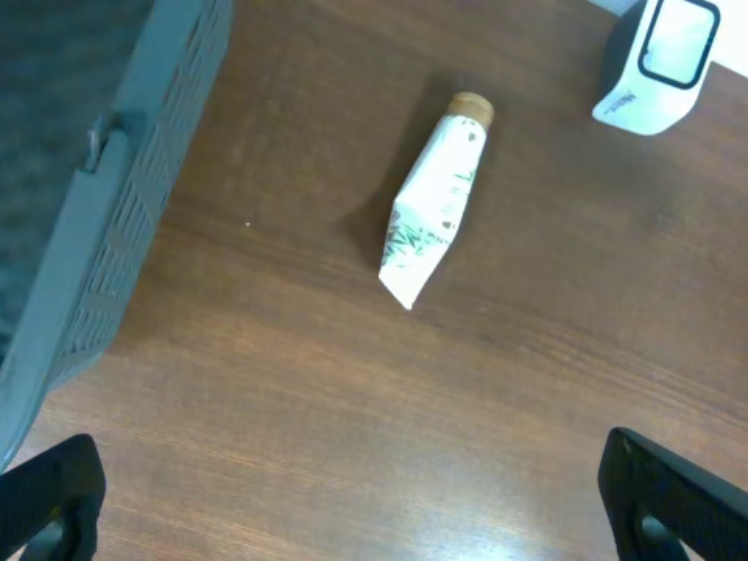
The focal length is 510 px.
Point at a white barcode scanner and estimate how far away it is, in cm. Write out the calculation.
Location: (659, 44)
Opposite edges: (605, 51), (705, 75)
Size in pixels = sqrt((705 - 605)^2 + (75 - 51)^2) = 103 px
Real size: about 10.4 cm
Depth = focal length * real size / size in pixels = 510 * 10.4 / 103 = 51.5 cm
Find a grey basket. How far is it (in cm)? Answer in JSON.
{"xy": [2, 236], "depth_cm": 42.7}
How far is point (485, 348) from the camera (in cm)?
51.2
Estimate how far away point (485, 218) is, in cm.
53.0
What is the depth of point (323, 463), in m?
0.465
